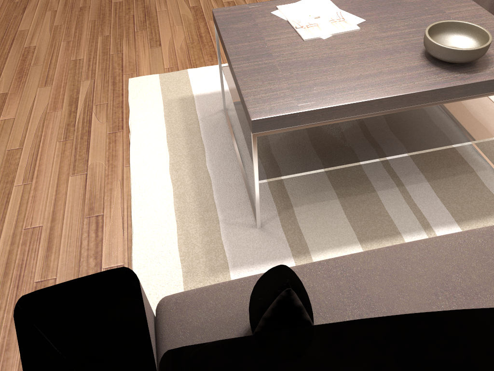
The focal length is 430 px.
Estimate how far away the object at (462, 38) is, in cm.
153.0
